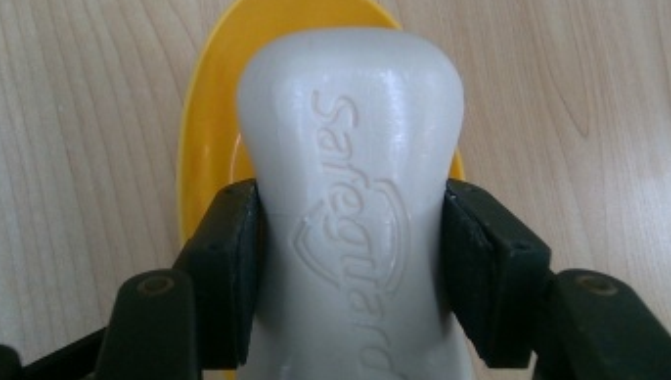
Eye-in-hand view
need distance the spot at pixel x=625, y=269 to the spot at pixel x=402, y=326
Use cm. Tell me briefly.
Just about 15.9 cm.
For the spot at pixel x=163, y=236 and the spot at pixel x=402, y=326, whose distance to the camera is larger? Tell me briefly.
The spot at pixel x=163, y=236, by depth.
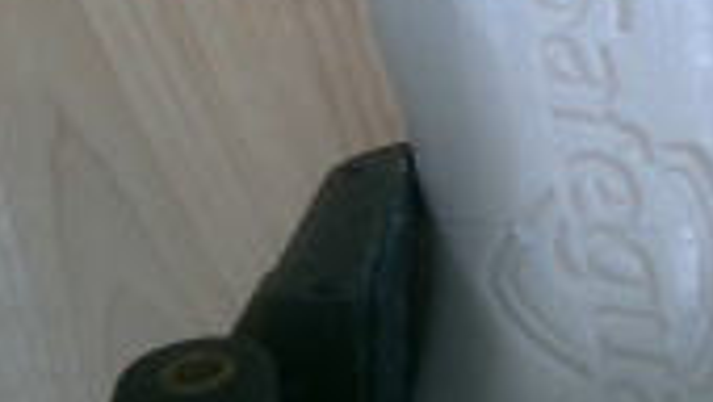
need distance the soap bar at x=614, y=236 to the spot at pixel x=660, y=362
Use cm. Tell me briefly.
Just about 1.2 cm.
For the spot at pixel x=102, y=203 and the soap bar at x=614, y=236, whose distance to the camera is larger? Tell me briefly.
The spot at pixel x=102, y=203, by depth.
